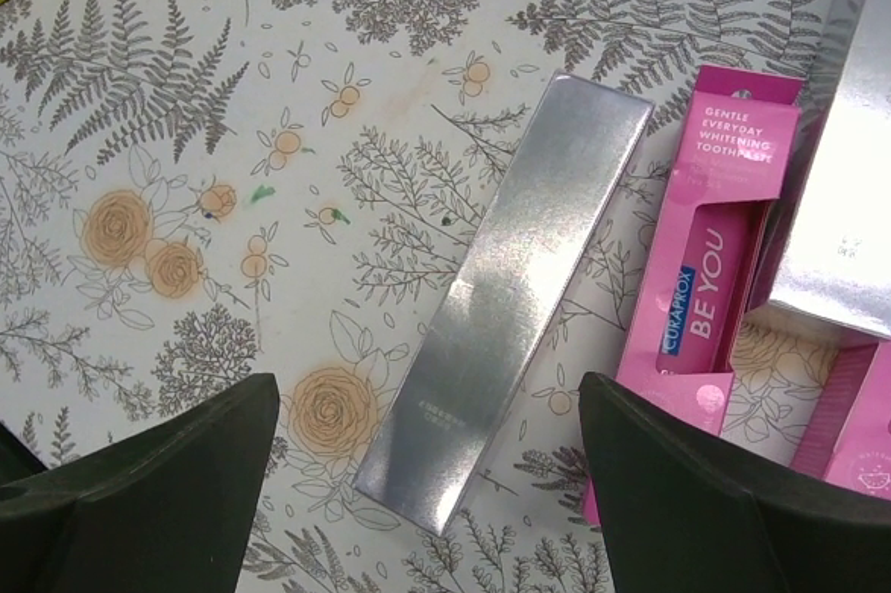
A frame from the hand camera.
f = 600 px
Input: Figure out whether the pink box at x=743, y=114 lies left or right of the hand.
Output: right
Input: Robot, how far are your fingertips from the silver box at x=447, y=416?
Output: 0.060 metres
Input: What is the projected distance from the fingertips to the pink box at x=743, y=114 along the approach direction?
Output: 0.105 metres
